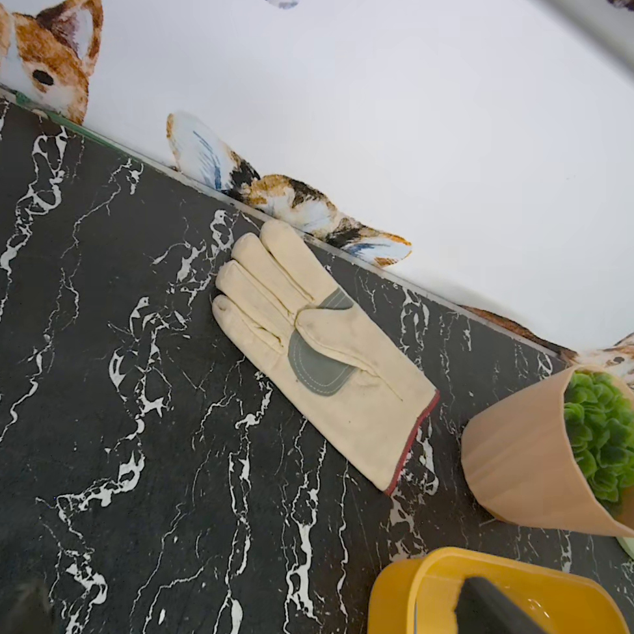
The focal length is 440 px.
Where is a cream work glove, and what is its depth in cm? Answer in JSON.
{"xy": [287, 314], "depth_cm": 41.0}
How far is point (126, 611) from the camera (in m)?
0.289
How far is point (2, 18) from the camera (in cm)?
35.4
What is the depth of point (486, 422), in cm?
43.0
